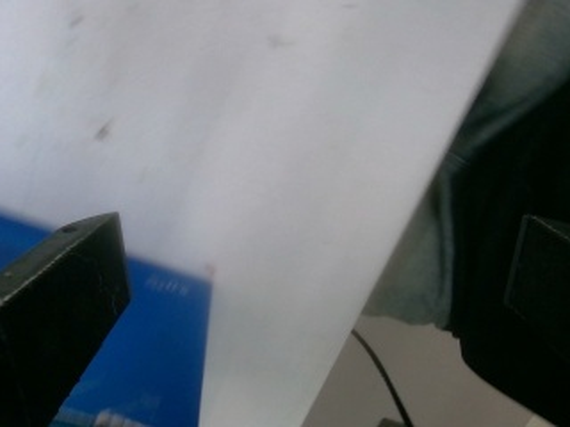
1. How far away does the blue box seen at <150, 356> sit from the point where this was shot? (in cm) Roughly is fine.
22
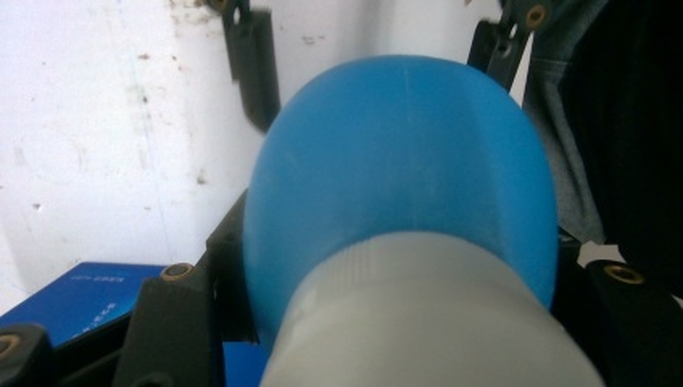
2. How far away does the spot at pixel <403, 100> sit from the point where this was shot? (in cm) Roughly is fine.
8
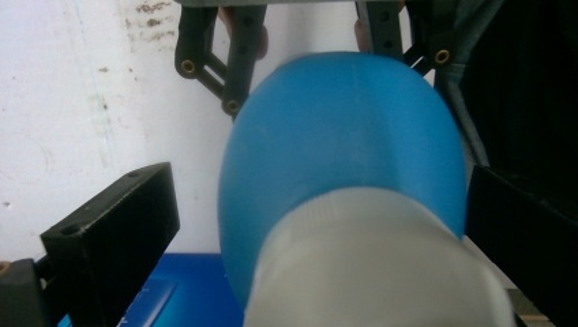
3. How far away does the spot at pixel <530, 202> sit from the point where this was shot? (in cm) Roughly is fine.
7
